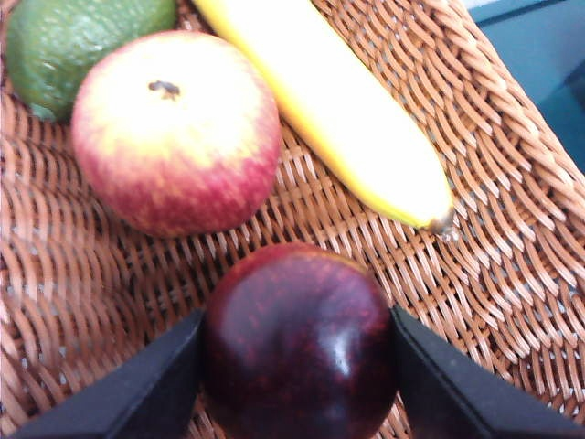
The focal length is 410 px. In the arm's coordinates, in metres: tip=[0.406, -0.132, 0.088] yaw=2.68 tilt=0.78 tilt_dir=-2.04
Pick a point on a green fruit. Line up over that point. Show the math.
Green fruit: pixel (74, 41)
Where the gripper would land: (302, 319)
Gap right in the image ~ -0.083 m
Gap up in the image ~ 0.100 m
Image right, in the arm's axes = (cos(yaw), sin(yaw)) = (cos(2.68), sin(2.68)) = (-0.895, 0.445)
Image up, in the arm's axes = (-sin(yaw), cos(yaw)) = (-0.445, -0.895)
Move = gap right * image right + gap up * image up = -0.083 * (-0.895, 0.445) + 0.100 * (-0.445, -0.895) = (0.030, -0.126) m
New position = tip + move = (0.406, -0.132) + (0.030, -0.126) = (0.436, -0.258) m
Length of the move = sqrt(0.030**2 + (-0.126)**2) = 0.130 m
Lined up to begin with (within 0.02 m)? 0.130 >= 0.02, so no
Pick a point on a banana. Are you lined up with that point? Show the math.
Banana: pixel (338, 110)
Where the gripper would land: (302, 319)
Gap right in the image ~ 0.014 m
Gap up in the image ~ 0.080 m
Image right, in the arm's axes = (cos(yaw), sin(yaw)) = (cos(2.68), sin(2.68)) = (-0.895, 0.445)
Image up, in the arm's axes = (-sin(yaw), cos(yaw)) = (-0.445, -0.895)
Move = gap right * image right + gap up * image up = 0.014 * (-0.895, 0.445) + 0.080 * (-0.445, -0.895) = (-0.048, -0.065) m
New position = tip + move = (0.406, -0.132) + (-0.048, -0.065) = (0.358, -0.197) m
Length of the move = sqrt((-0.048)**2 + (-0.065)**2) = 0.081 m
Lined up (within 0.02 m)? 0.081 >= 0.02, so no
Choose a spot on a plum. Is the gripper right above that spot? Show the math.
Plum: pixel (301, 341)
Where the gripper would land: (302, 319)
Gap right in the image ~ 0.000 m
Gap up in the image ~ -0.010 m
Image right, in the arm's axes = (cos(yaw), sin(yaw)) = (cos(2.68), sin(2.68)) = (-0.895, 0.445)
Image up, in the arm's axes = (-sin(yaw), cos(yaw)) = (-0.445, -0.895)
Move = gap right * image right + gap up * image up = 0.000 * (-0.895, 0.445) + (-0.010) * (-0.445, -0.895) = (0.004, 0.009) m
New position = tip + move = (0.406, -0.132) + (0.004, 0.009) = (0.410, -0.123) m
Length of the move = sqrt(0.004**2 + 0.009**2) = 0.010 m
Lined up (within 0.02 m)? 0.010 < 0.02, so yes
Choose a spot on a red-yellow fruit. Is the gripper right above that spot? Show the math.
Red-yellow fruit: pixel (175, 128)
Where the gripper would land: (302, 319)
Gap right in the image ~ -0.037 m
Gap up in the image ~ 0.053 m
Image right, in the arm's axes = (cos(yaw), sin(yaw)) = (cos(2.68), sin(2.68)) = (-0.895, 0.445)
Image up, in the arm's axes = (-sin(yaw), cos(yaw)) = (-0.445, -0.895)
Move = gap right * image right + gap up * image up = -0.037 * (-0.895, 0.445) + 0.053 * (-0.445, -0.895) = (0.010, -0.064) m
New position = tip + move = (0.406, -0.132) + (0.010, -0.064) = (0.416, -0.196) m
Length of the move = sqrt(0.010**2 + (-0.064)**2) = 0.065 m
Lined up (within 0.02 m)? 0.065 >= 0.02, so no
